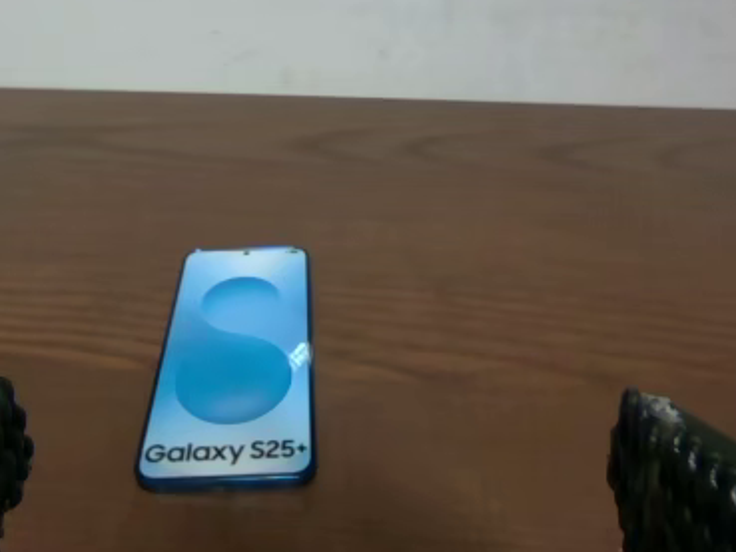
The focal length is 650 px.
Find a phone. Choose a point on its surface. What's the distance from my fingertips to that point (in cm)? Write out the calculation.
Where the fingertips would meet: pixel (318, 431), depth: about 9.5 cm
Phone: pixel (228, 431), depth: about 28.1 cm
Ahead = object depth - fingertip depth = 28.1 - 9.5 = 18.6 cm
Right of the fingertips: about -4.1 cm
Down from the fingertips: about 6.6 cm
Straight-line distance = sqrt(ahead^2 + right^2 + down^2) = sqrt(18.6^2 + (-4.1)^2 + 6.6^2) = 20.2 cm
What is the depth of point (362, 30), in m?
0.58
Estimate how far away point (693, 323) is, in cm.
35.3
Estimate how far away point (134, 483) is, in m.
0.27
